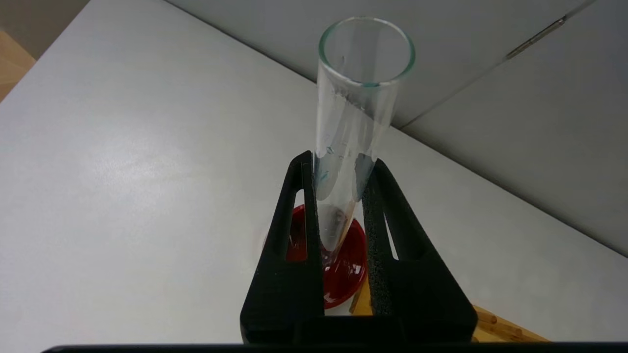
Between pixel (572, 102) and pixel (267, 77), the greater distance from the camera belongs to pixel (267, 77).
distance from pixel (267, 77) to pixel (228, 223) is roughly 178 mm
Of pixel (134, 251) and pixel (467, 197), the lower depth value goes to pixel (134, 251).
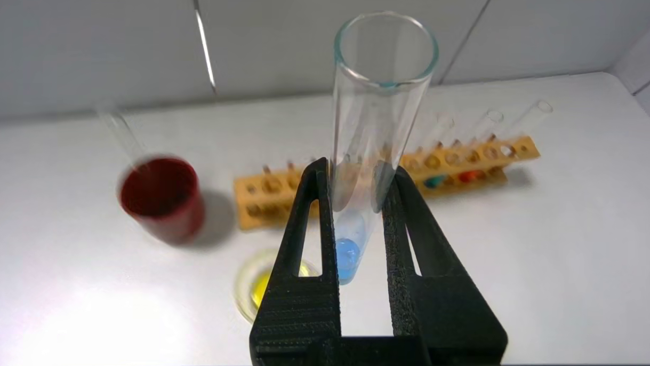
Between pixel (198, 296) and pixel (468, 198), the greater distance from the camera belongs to pixel (468, 198).
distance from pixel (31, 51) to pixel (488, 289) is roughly 656 mm
